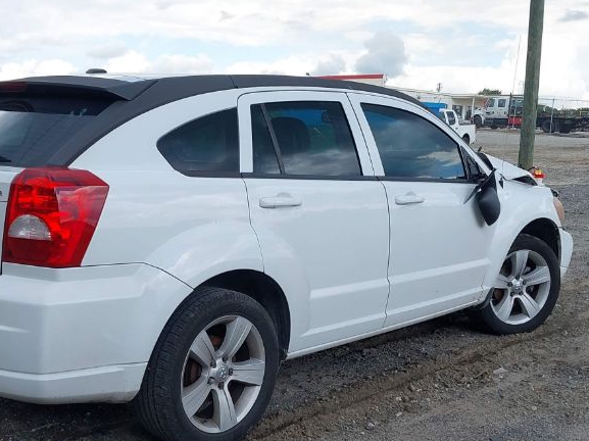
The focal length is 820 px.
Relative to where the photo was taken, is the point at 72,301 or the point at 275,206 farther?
the point at 275,206

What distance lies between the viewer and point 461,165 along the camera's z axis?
5.32m

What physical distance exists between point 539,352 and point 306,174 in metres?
2.36

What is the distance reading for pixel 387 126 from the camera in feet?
16.0

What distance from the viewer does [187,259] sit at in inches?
138

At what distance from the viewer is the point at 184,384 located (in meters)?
3.70

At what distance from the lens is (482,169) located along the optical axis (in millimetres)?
5453

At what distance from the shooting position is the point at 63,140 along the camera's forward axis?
11.4ft

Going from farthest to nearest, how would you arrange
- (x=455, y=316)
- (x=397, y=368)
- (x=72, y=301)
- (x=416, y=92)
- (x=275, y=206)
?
(x=416, y=92) → (x=455, y=316) → (x=397, y=368) → (x=275, y=206) → (x=72, y=301)

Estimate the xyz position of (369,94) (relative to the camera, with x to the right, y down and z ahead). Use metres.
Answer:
(0.43, -0.73, 4.81)

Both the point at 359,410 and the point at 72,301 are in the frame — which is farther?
the point at 359,410

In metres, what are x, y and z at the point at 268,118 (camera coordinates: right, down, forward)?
(-0.13, -0.51, 4.16)

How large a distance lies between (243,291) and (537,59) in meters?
7.90

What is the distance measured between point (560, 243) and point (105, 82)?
3.89 metres

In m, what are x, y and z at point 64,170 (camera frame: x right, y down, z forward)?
(-0.93, -0.20, 3.27)

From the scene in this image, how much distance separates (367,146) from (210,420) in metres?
1.77

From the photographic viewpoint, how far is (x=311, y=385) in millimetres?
4826

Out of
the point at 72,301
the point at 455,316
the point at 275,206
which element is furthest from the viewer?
the point at 455,316

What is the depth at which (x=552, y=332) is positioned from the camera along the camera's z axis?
6.07m

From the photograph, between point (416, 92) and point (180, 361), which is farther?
point (416, 92)

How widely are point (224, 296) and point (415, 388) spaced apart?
5.48 feet

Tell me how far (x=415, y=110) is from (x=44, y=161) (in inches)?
99.3

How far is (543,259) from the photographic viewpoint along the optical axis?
5.95 meters
